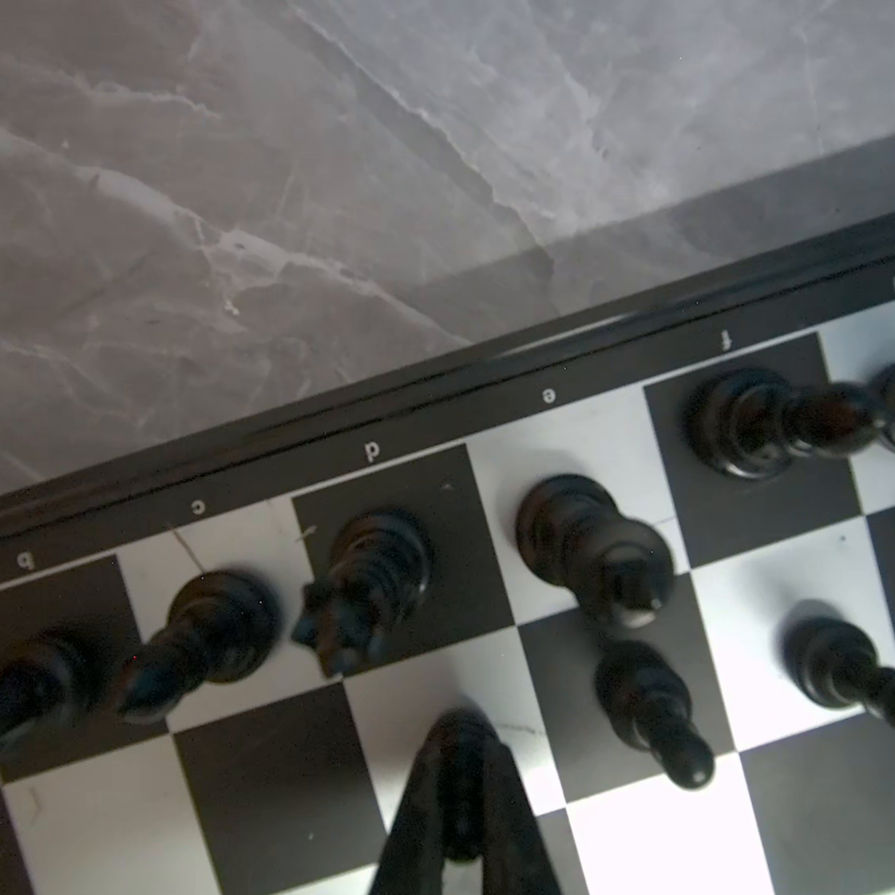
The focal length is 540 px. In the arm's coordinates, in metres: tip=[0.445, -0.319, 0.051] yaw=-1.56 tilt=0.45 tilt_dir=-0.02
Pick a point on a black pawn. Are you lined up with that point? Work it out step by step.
Black pawn: pixel (464, 797)
Where the gripper would land: (461, 746)
Gap right in the image ≈ 0.000 m
Gap up in the image ≈ 0.002 m
Image right, in the arm's axes = (cos(yaw), sin(yaw)) = (cos(-1.56), sin(-1.56)) = (0.011, -1.000)
Image up, in the arm's axes = (-sin(yaw), cos(yaw)) = (1.000, 0.011)
Move = gap right × image right + gap up × image up = 0.000 × (0.011, -1.000) + 0.002 × (1.000, 0.011) = (0.002, 0.000) m
Target = tip + move = (0.445, -0.319) + (0.002, 0.000) = (0.447, -0.319) m
Distance to move = √(0.002² + 0.000²) = 0.002 m
Lined up (within 0.02 m)? 0.002 < 0.02, so yes
